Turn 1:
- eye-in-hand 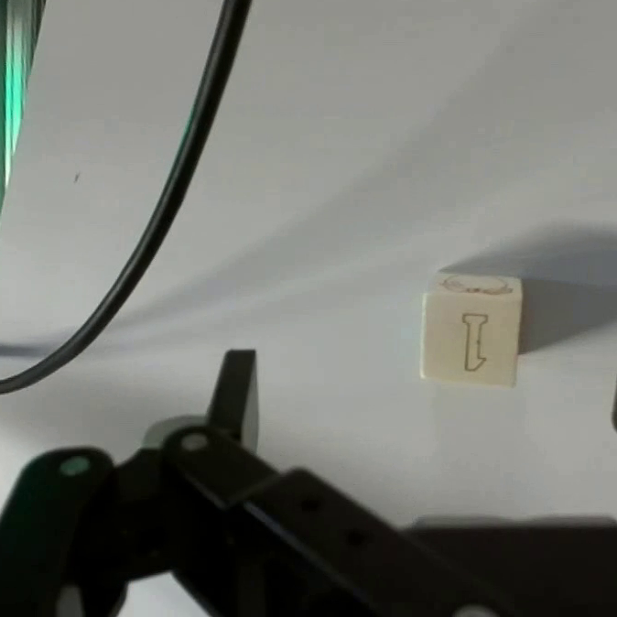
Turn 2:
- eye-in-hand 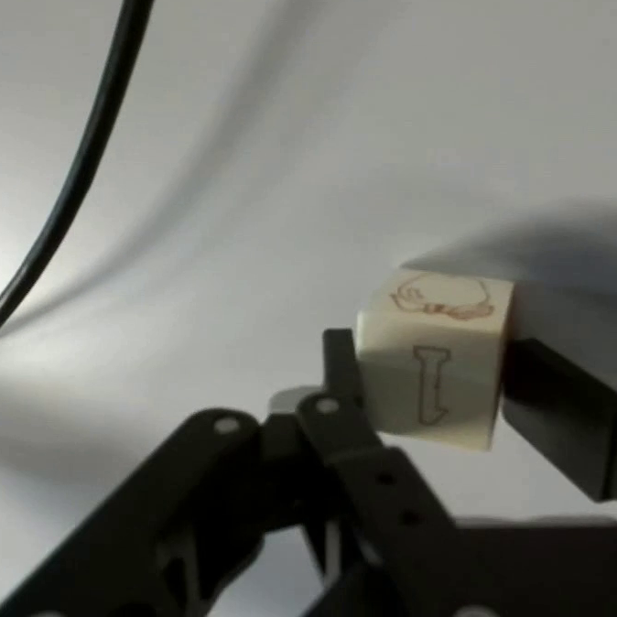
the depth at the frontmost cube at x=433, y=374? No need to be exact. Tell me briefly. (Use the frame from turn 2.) About 6 inches from the camera.
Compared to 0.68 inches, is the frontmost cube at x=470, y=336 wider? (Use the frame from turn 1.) Yes
